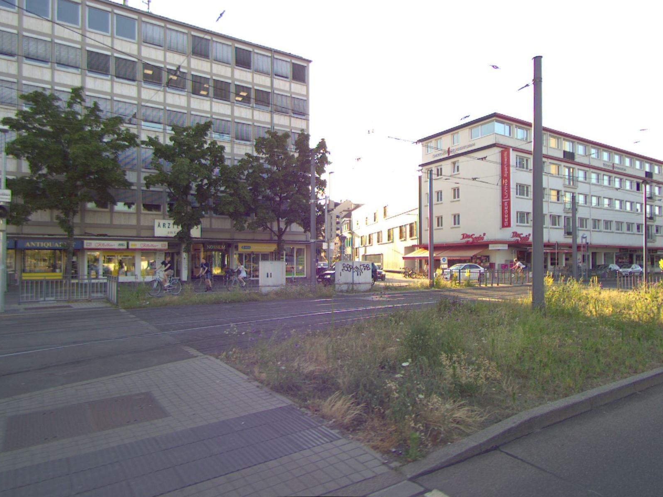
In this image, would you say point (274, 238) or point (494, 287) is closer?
point (494, 287)

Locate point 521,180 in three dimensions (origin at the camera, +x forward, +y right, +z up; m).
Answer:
(43.60, 20.06, 6.90)

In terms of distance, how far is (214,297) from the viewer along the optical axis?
576 inches

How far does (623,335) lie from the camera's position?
7.48 meters

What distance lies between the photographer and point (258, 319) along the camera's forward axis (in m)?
10.4

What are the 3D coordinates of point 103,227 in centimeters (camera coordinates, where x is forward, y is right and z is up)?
(2914, -1644, 142)

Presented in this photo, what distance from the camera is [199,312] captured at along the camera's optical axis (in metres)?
11.9

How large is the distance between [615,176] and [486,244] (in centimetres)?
2819

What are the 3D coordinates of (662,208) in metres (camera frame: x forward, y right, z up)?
(62.90, 50.24, 5.80)

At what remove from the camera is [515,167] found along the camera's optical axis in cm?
4303

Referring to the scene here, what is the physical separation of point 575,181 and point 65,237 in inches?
2069

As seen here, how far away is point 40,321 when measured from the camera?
33.0 ft

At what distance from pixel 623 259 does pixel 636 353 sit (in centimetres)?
6144

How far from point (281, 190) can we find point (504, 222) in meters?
23.4

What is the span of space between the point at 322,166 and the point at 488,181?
1912cm

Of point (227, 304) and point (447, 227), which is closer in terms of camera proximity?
point (227, 304)

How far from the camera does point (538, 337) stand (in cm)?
719

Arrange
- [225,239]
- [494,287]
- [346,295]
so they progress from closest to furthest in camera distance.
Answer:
[346,295]
[494,287]
[225,239]

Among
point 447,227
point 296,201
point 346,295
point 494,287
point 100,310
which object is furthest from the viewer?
point 447,227

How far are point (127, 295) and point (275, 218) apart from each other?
18217 millimetres

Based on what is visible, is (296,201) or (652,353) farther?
(296,201)

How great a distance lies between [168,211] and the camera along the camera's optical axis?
1059 inches

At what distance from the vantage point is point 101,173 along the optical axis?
76.9 ft
